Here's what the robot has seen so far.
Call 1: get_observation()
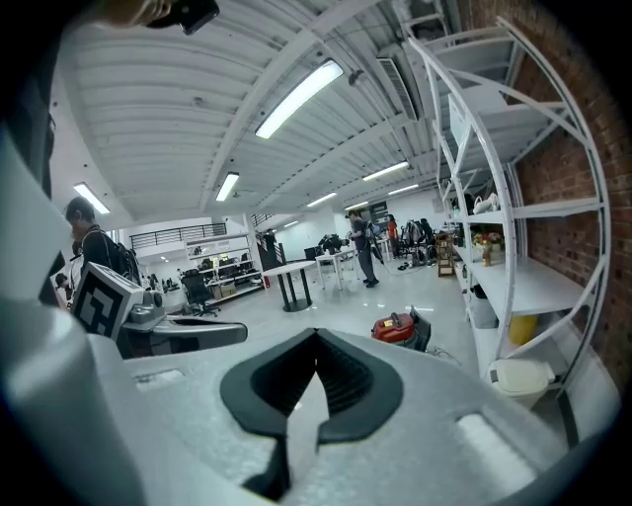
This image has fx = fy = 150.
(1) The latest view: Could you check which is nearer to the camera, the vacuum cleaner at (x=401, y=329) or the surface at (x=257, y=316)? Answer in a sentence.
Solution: It looks like the vacuum cleaner at (x=401, y=329) is nearer.
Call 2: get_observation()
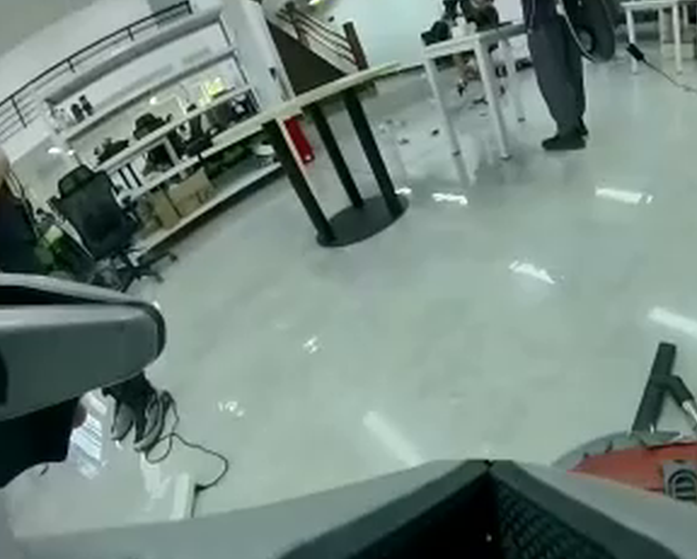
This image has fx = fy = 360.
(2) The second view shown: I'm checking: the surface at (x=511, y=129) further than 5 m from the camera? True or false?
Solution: False.
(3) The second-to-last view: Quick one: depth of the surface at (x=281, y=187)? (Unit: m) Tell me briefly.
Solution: Somewhere near 3.94 m.
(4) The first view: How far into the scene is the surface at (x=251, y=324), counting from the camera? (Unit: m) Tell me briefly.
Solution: Somewhere near 2.18 m.
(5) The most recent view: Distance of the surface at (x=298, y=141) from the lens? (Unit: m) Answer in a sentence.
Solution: Its depth is about 4.13 m.
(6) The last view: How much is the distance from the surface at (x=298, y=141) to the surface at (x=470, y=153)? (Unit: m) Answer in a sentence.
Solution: They're about 2.33 m apart.
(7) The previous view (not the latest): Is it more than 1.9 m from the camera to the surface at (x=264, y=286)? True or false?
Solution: True.
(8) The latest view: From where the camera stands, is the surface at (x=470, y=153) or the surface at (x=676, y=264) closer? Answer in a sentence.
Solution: The surface at (x=676, y=264) is nearer.
